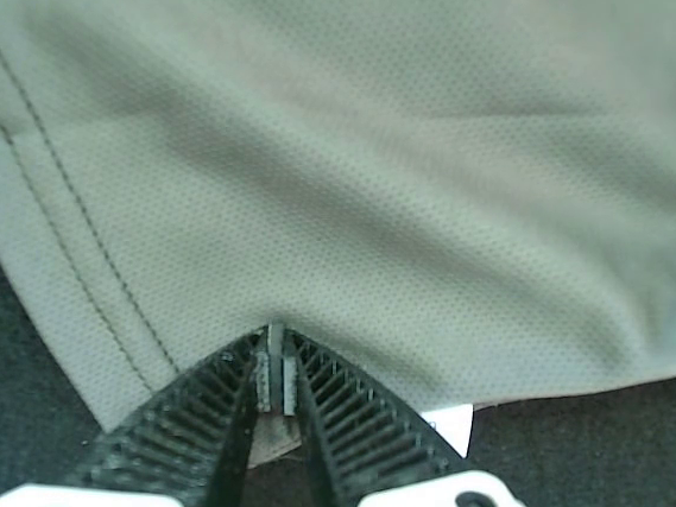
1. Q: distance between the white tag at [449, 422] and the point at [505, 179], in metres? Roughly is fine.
0.07
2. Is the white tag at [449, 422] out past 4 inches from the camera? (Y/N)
Y
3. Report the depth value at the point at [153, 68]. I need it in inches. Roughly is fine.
6
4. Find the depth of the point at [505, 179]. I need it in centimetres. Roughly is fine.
15
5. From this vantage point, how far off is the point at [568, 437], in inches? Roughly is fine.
6
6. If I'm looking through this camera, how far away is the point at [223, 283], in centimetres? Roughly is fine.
15
